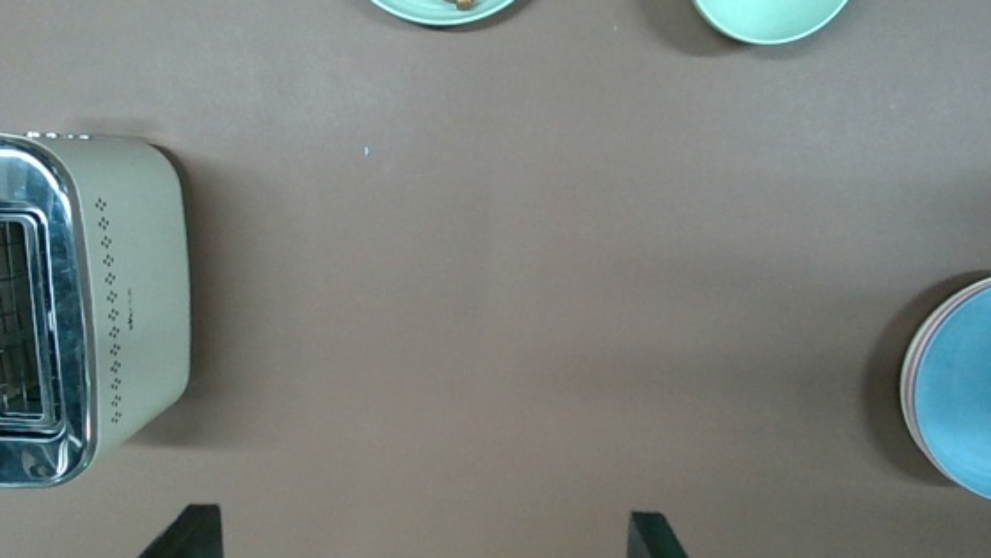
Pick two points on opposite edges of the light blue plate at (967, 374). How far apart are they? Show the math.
Actual size ≈ 17.9 cm
Edges: (966, 288), (966, 487)
Apparent size = 487 − 288 = 199 px
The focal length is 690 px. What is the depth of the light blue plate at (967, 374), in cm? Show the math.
Depth = focal length × actual size / apparent size = 690 × 17.9 / 199 = 62.1 cm
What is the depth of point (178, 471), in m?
0.67
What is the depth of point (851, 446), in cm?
63.5
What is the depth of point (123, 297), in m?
0.51
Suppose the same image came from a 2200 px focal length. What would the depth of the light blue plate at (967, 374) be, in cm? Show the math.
Depth = focal length × actual size / apparent size = 2200 × 17.9 / 199 = 197.9 cm
